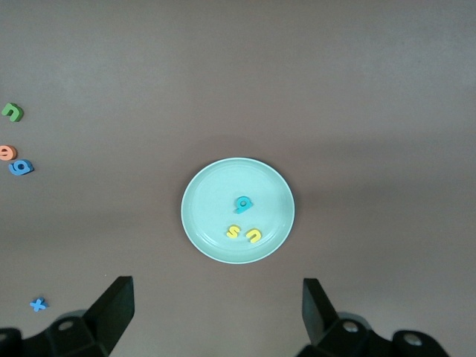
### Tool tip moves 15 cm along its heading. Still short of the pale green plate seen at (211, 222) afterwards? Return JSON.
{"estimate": true}

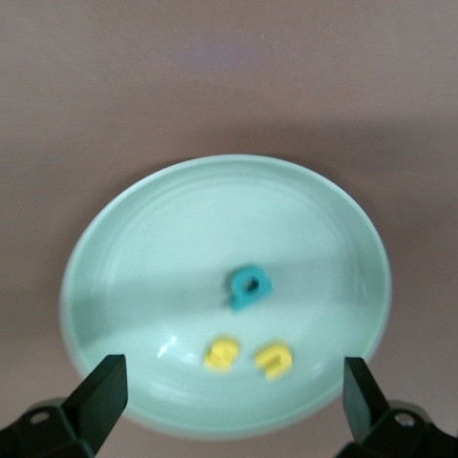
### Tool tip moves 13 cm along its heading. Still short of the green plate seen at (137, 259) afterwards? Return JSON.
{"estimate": false}

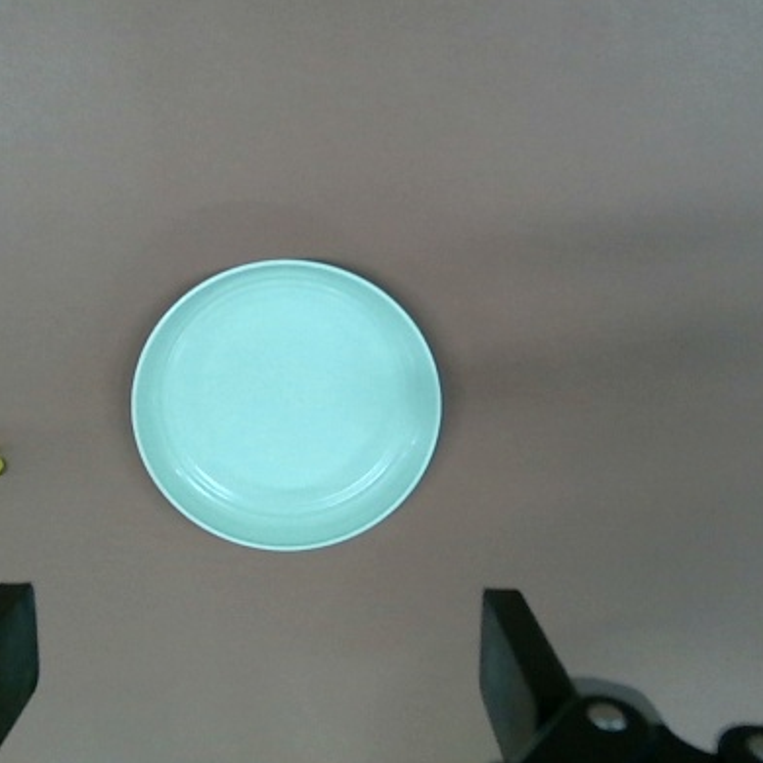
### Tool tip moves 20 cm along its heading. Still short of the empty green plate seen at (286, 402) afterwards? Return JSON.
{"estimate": true}

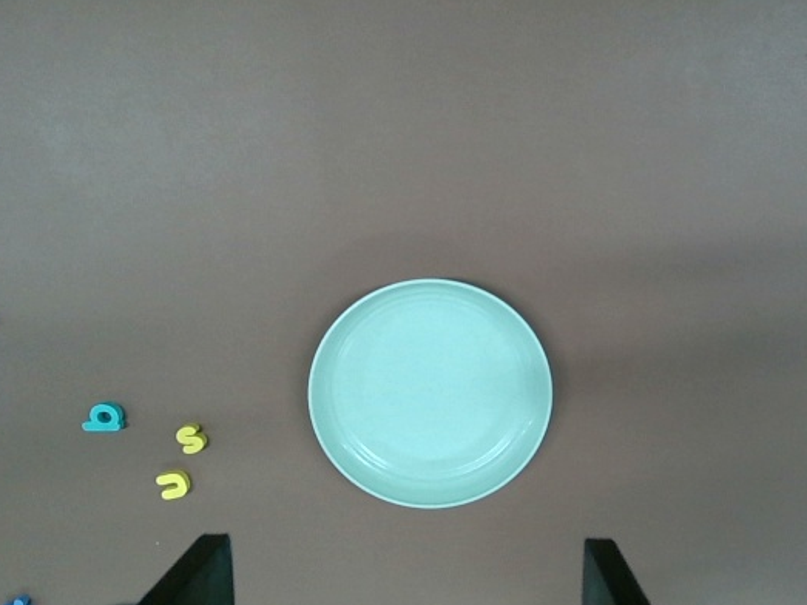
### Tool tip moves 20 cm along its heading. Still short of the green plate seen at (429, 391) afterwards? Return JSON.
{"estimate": true}

